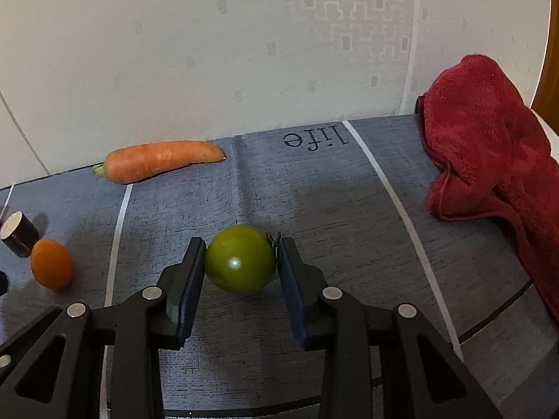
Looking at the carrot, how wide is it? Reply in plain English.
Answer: The carrot is approximately 2.4 centimetres in width.
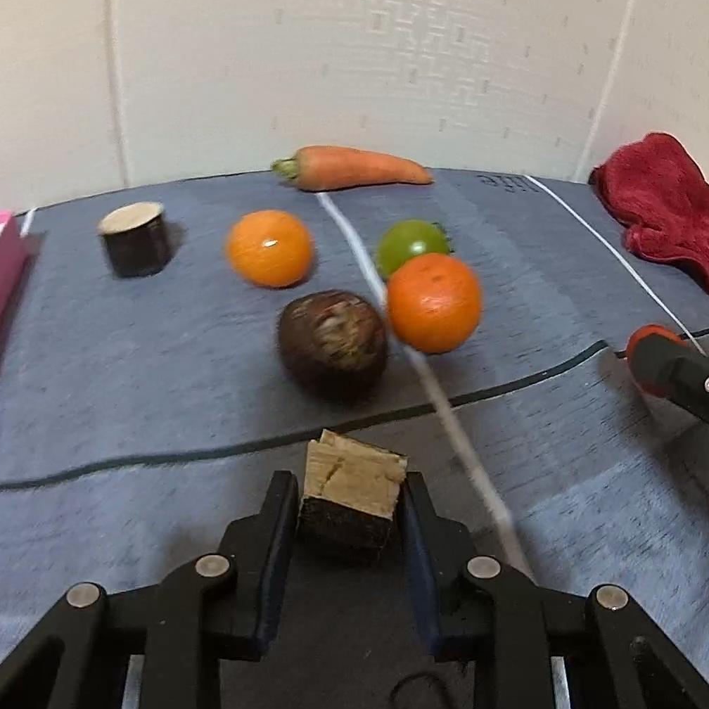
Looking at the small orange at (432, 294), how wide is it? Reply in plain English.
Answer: The small orange at (432, 294) is approximately 3.6 centimetres in width.
